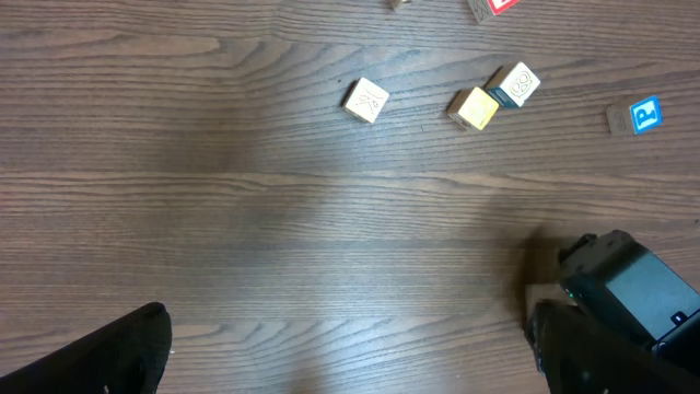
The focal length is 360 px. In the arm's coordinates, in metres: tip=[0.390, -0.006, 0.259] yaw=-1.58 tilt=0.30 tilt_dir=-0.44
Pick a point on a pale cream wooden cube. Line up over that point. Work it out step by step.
Pale cream wooden cube: at (368, 97)
Spot straight below the gripper: (316, 182)
Error right in the image ≈ 0.045 m
Error up in the image ≈ 0.079 m
Image right, in the arm's axes = (cos(yaw), sin(yaw)) = (cos(-1.58), sin(-1.58)) = (-0.009, -1.000)
Image up, in the arm's axes = (-sin(yaw), cos(yaw)) = (1.000, -0.009)
Move = error right × image right + error up × image up = 0.045 × (-0.009, -1.000) + 0.079 × (1.000, -0.009) = (0.079, -0.046) m
Goal = tip + move = (0.390, -0.006) + (0.079, -0.046) = (0.469, -0.052) m
Distance to move = √(0.079² + (-0.046)²) = 0.091 m
Lined up before the move (within 0.02 m)? 0.091 ≥ 0.02, so no
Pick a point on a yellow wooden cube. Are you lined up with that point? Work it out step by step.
Yellow wooden cube: at (473, 109)
Spot straight below the gripper: (316, 182)
Error right in the image ≈ 0.143 m
Error up in the image ≈ 0.071 m
Image right, in the arm's axes = (cos(yaw), sin(yaw)) = (cos(-1.58), sin(-1.58)) = (-0.009, -1.000)
Image up, in the arm's axes = (-sin(yaw), cos(yaw)) = (1.000, -0.009)
Move = error right × image right + error up × image up = 0.143 × (-0.009, -1.000) + 0.071 × (1.000, -0.009) = (0.070, -0.144) m
Goal = tip + move = (0.390, -0.006) + (0.070, -0.144) = (0.460, -0.150) m
Distance to move = √(0.070² + (-0.144)²) = 0.160 m
Lined up (within 0.02 m)? 0.160 ≥ 0.02, so no
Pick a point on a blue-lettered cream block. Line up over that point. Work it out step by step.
Blue-lettered cream block: at (636, 115)
Spot straight below the gripper: (316, 182)
Error right in the image ≈ 0.313 m
Error up in the image ≈ 0.070 m
Image right, in the arm's axes = (cos(yaw), sin(yaw)) = (cos(-1.58), sin(-1.58)) = (-0.009, -1.000)
Image up, in the arm's axes = (-sin(yaw), cos(yaw)) = (1.000, -0.009)
Move = error right × image right + error up × image up = 0.313 × (-0.009, -1.000) + 0.070 × (1.000, -0.009) = (0.067, -0.314) m
Goal = tip + move = (0.390, -0.006) + (0.067, -0.314) = (0.457, -0.320) m
Distance to move = √(0.067² + (-0.314)²) = 0.321 m
Lined up before the move (within 0.02 m)? 0.321 ≥ 0.02, so no
